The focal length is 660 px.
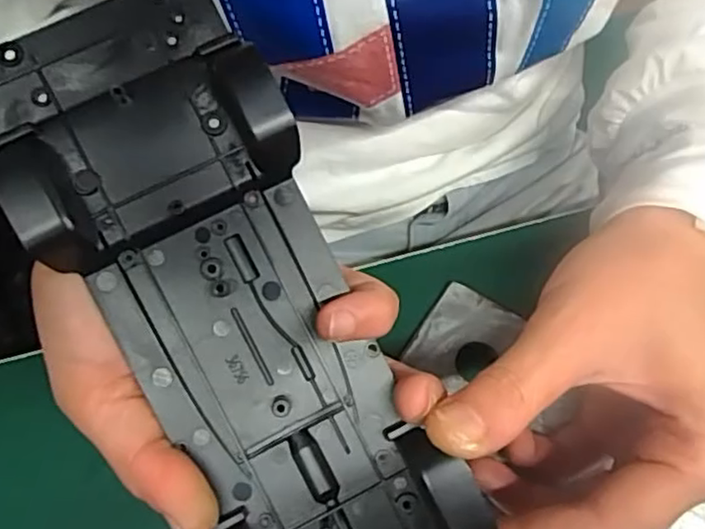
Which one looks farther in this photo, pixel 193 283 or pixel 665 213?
pixel 665 213

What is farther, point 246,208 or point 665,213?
point 665,213

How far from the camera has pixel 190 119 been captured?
0.634 feet

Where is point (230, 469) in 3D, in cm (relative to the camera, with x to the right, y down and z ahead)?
(-3.6, 6.2, 19.5)

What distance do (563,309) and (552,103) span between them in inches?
10.11

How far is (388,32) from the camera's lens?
0.274 m

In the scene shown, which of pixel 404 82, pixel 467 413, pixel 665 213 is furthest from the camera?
pixel 404 82

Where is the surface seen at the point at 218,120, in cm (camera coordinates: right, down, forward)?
(-3.9, -4.1, 19.3)

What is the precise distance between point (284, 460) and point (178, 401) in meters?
0.036

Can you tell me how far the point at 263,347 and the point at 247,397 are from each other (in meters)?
0.016

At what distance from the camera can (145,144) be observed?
0.192 meters

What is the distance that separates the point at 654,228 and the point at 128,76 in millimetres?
174

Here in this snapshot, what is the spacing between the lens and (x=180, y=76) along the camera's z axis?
19.3cm

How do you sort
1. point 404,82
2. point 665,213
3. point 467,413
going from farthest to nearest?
1. point 404,82
2. point 665,213
3. point 467,413

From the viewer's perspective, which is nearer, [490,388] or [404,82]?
[490,388]

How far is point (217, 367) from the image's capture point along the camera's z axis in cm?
19.6

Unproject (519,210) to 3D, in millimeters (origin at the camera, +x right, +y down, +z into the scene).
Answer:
(120, -38, 467)

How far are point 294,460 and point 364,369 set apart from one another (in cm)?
3.5

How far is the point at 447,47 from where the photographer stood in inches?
11.29

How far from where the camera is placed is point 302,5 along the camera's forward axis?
0.256m

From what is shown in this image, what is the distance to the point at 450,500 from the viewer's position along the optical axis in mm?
182

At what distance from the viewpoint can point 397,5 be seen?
0.267 metres

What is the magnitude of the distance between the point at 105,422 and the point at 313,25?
0.168m
